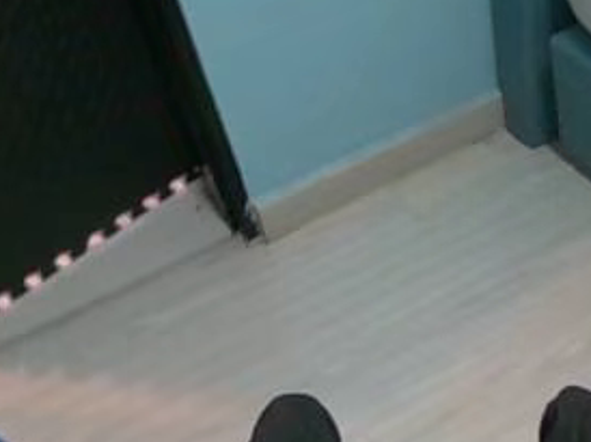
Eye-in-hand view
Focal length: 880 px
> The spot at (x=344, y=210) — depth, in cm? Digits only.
122.1
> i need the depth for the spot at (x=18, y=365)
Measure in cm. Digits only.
114.0
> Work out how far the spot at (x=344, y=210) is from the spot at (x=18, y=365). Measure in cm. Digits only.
46.8
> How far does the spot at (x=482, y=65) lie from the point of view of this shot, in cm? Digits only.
120.3
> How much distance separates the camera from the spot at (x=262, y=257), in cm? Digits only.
118.7
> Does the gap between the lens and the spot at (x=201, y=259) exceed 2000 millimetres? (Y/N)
N
